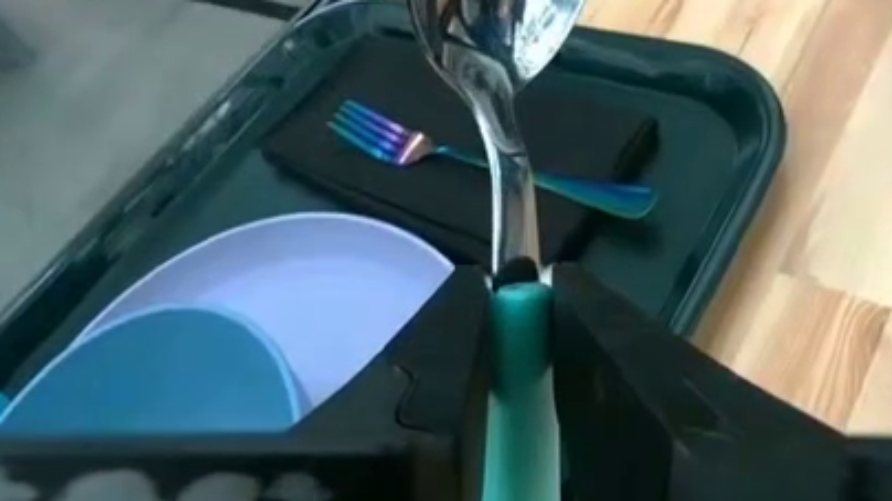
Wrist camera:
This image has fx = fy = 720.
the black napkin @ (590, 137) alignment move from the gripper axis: 5.6 centimeters right, 5.2 centimeters down.
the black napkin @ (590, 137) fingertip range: 26.6 centimeters.
